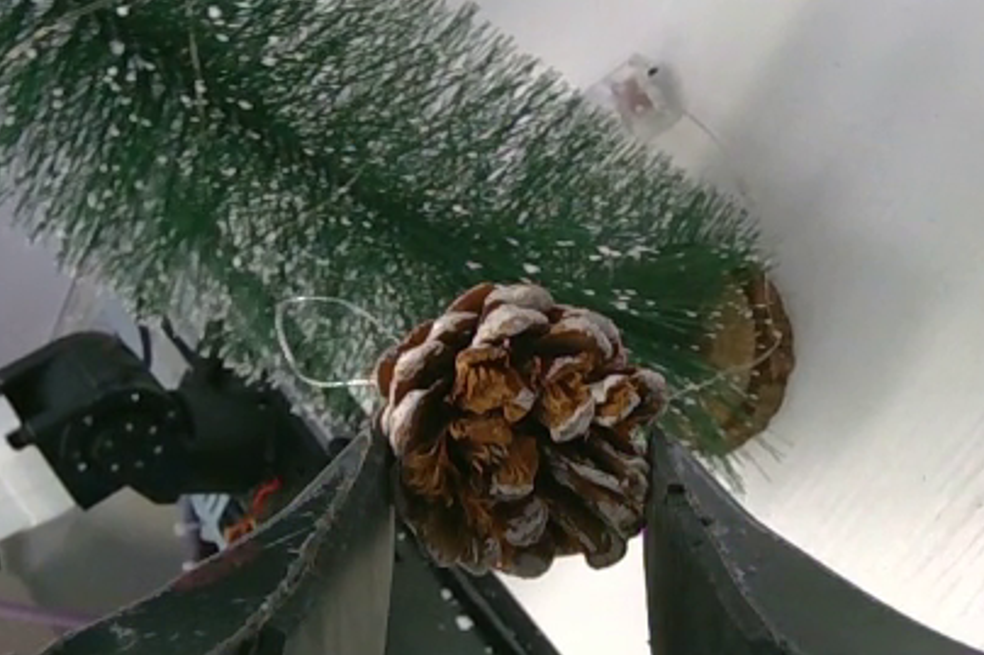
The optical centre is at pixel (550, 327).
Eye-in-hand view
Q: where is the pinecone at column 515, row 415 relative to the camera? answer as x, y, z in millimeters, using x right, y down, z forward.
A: [-5, 12, 132]
